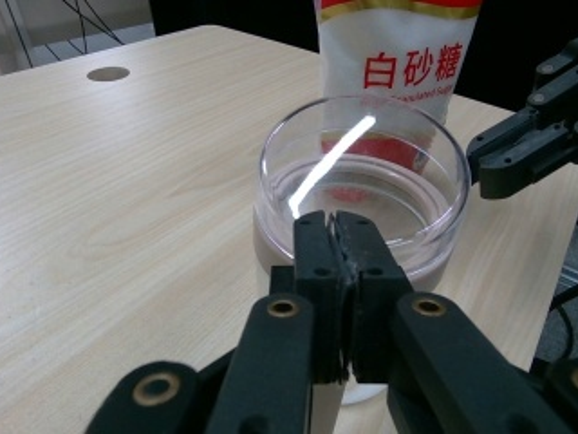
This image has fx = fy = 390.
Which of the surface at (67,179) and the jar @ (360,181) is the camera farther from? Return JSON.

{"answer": "surface at (67,179)"}

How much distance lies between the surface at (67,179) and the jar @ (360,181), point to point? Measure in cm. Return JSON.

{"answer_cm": 24.8}

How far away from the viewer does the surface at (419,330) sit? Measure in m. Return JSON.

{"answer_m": 0.063}

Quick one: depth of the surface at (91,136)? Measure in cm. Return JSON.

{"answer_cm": 35.8}

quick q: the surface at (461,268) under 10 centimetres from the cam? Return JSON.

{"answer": false}

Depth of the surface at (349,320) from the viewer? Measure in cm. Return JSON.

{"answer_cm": 7.9}

